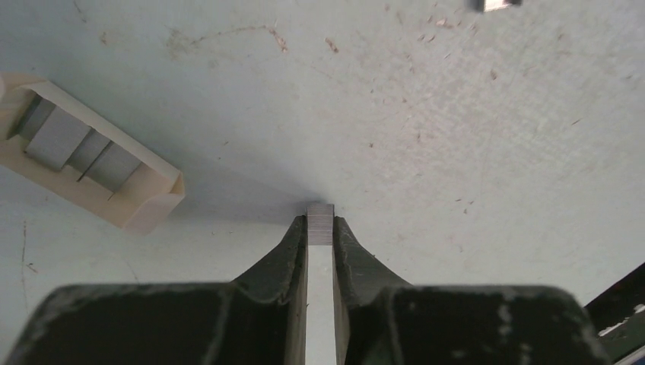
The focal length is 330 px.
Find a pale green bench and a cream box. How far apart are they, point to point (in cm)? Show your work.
Pale green bench: at (456, 152), depth ≈ 14.1 cm
Cream box: at (144, 201), depth ≈ 11.9 cm
Gap in the image plane ≈ 12.5 cm
Depth gap = 14.1 − 11.9 = 2.2 cm
Total distance = √(gap in the image plane² + depth gap²) = √(12.5² + 2.2²) = 12.7 cm
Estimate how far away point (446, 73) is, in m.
0.122
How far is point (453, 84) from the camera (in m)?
0.124
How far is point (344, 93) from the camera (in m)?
0.123
